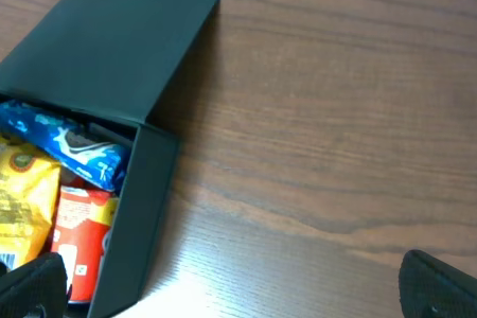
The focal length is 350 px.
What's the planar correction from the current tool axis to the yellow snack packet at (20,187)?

7.9 inches to the left / 3.8 inches down

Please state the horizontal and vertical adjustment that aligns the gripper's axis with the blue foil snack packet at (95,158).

4.6 inches to the left / 2.3 inches down

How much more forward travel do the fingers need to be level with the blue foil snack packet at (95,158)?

7.8 inches

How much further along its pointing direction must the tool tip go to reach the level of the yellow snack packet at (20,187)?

8.4 inches

